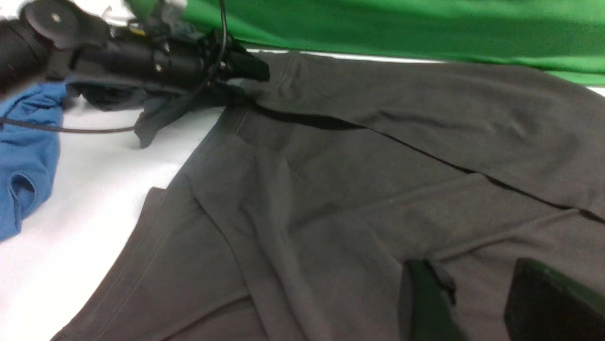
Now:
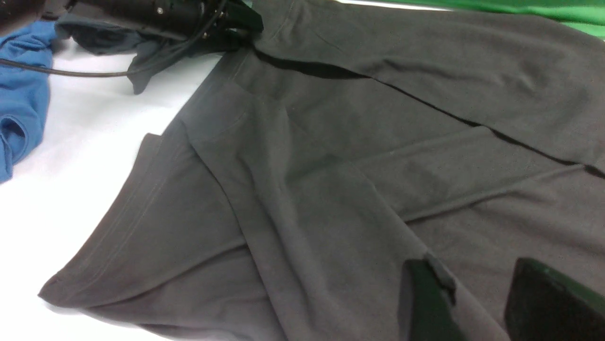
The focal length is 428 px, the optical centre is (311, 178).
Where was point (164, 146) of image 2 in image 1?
[168, 199]
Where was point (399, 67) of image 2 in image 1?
[394, 117]
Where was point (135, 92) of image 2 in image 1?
[141, 146]
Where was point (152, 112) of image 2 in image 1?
[157, 167]
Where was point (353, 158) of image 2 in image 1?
[353, 207]
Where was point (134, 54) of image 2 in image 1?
[141, 109]
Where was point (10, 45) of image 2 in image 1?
[23, 104]
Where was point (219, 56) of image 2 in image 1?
[221, 110]
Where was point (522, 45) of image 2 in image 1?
[510, 94]
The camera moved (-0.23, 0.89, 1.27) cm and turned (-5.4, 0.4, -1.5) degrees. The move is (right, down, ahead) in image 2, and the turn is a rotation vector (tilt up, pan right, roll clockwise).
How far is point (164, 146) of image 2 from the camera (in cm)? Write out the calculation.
In image 1: (168, 199)
Lens distortion: small
Without the rotation = (168, 199) rotated by (5.4, -0.4, 1.5) degrees = (165, 155)
Disparity in y = 155 - 146 = 9 px, too small to triangulate
Estimated depth ~ 51.5 cm
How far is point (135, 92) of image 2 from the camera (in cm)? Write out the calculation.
In image 1: (141, 146)
Lens distortion: small
Without the rotation = (141, 146) rotated by (5.4, -0.4, 1.5) degrees = (137, 100)
Disparity in y = 100 - 92 = 8 px, too small to triangulate
Estimated depth ~ 57.8 cm
